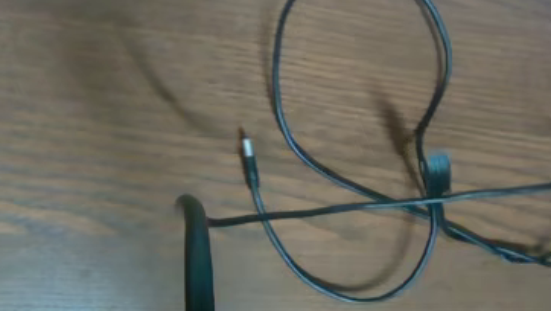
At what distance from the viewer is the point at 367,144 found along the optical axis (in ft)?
1.27

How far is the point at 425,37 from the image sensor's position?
0.41 meters

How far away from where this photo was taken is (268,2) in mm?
370

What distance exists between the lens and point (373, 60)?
397 millimetres

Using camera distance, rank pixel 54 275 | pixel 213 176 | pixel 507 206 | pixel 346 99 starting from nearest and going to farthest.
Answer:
pixel 54 275 → pixel 213 176 → pixel 346 99 → pixel 507 206

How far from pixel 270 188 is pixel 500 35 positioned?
23.9cm

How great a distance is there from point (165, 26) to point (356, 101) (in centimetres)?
15.3

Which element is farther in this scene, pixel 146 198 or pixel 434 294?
pixel 434 294

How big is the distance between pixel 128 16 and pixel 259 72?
0.10m

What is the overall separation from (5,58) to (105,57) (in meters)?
0.06

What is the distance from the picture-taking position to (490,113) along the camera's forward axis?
16.96 inches

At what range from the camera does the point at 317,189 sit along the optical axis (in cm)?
37.0

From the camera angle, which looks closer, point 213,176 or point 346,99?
point 213,176

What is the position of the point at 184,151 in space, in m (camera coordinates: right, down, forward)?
(-0.063, -0.003, 0.338)

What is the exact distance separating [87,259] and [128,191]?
0.05m

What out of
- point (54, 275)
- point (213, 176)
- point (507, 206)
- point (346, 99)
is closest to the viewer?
point (54, 275)

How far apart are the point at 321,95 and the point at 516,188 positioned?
0.19m

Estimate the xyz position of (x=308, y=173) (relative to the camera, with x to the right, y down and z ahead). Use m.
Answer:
(0.022, 0.013, 0.369)

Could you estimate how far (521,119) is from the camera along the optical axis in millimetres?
441

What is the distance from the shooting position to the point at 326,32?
1.262 feet

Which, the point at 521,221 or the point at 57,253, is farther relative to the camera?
the point at 521,221

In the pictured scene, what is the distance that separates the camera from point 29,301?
29.3 cm

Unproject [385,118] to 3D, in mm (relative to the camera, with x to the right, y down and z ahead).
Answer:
(83, -28, 396)
